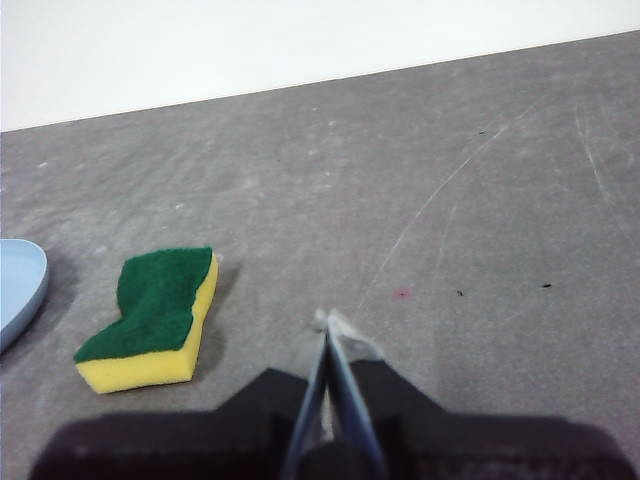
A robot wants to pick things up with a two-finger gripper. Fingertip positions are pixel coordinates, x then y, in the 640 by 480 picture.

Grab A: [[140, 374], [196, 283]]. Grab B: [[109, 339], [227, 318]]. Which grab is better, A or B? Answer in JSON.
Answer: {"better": "B", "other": "too_narrow"}

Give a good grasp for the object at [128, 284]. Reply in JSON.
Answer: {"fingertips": [[118, 312], [232, 289]]}

